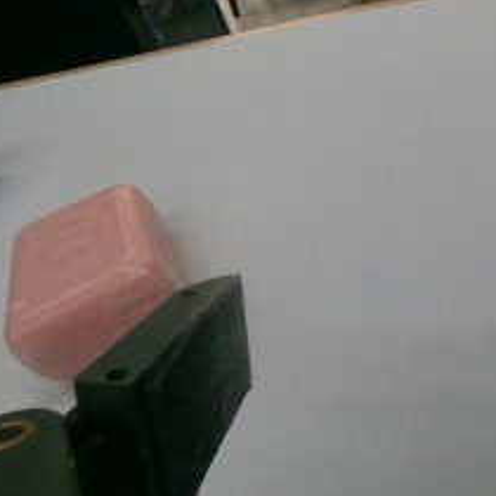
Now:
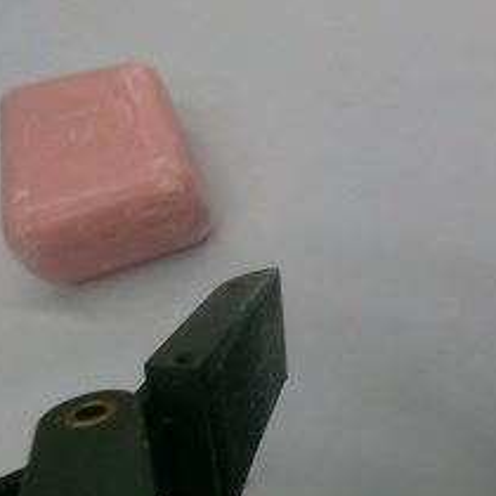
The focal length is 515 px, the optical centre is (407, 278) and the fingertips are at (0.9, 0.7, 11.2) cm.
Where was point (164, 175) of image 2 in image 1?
[132, 265]
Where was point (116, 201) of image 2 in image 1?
[93, 295]
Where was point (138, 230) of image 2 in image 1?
[117, 317]
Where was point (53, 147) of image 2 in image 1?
[47, 263]
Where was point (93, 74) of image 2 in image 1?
[85, 200]
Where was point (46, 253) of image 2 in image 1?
[41, 352]
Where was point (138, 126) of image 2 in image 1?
[116, 231]
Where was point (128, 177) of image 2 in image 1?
[103, 273]
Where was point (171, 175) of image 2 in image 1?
[138, 264]
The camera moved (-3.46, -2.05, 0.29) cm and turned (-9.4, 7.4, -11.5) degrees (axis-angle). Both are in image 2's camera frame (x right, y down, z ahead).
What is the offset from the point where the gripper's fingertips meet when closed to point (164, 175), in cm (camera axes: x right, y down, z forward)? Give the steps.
Same point in image 1: (132, 265)
Lens distortion: small
With the camera's turn undone = (132, 265) rotated by (9.4, -7.4, 11.5) degrees = (49, 106)
Parallax in x = 49 − 164 = -115 px
Pixels from centre = 49 − 407 = -358 px
Depth = (focal length × move right − pixels from centre × move ahead) ÷ parallax = (515 × (-3.46) − (-358) × 0.29) ÷ (-115) = (-1781.9 − (-103.82)) ÷ (-115) = -1678.08 ÷ (-115) = 14.6 cm
Right of the camera = (x − centre x) × depth ÷ focal length = (164 − 407) × 14.6 ÷ 515 = -6.9 cm
Down from the camera = (y − centre y) × depth ÷ focal length = (175 − 278) × 14.6 ÷ 515 = -2.9 cm
Offset = (right, down, depth) − fingertips = (-6.9, -2.9, 14.6) − (0.9, 0.7, 11.2) = (-7.8, -3.6, 3.4) cm
Between the fingers? no
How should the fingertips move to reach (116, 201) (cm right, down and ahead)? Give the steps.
Same point in image 1: (93, 295)
Lens distortion: small
With the camera's turn undone = (93, 295) rotated by (9.4, -7.4, 11.5) degrees = (-1, 130)
Parallax in x = -1 − 116 = -117 px
Pixels from centre = -1 − 407 = -408 px
Depth = (focal length × move right − pixels from centre × move ahead) ÷ parallax = (515 × (-3.46) − (-408) × 0.29) ÷ (-117) = (-1781.9 − (-118.32)) ÷ (-117) = -1663.58 ÷ (-117) = 14.2 cm
Right of the camera = (x − centre x) × depth ÷ focal length = (116 − 407) × 14.2 ÷ 515 = -8.0 cm
Down from the camera = (y − centre y) × depth ÷ focal length = (201 − 278) × 14.2 ÷ 515 = -2.1 cm
Offset = (right, down, depth) − fingertips = (-8.0, -2.1, 14.2) − (0.9, 0.7, 11.2) = (-8.9, -2.8, 3.0) cm
Between the fingers? no
